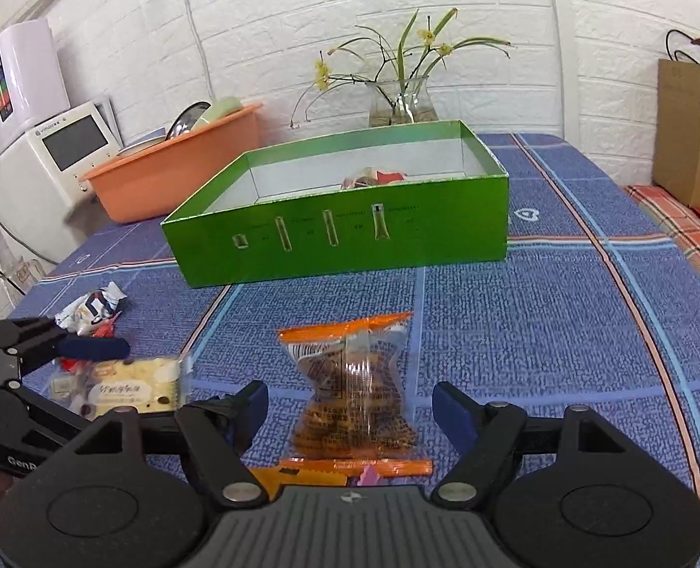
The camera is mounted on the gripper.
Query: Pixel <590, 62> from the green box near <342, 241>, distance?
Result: ~59 centimeters
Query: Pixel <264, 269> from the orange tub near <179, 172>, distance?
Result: ~29 centimeters
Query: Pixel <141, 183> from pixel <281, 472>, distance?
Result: ~51 centimeters
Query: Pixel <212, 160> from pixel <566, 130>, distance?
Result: ~60 centimeters
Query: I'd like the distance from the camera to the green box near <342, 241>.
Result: ~27 centimeters
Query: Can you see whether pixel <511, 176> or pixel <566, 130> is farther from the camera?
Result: Pixel <566, 130>
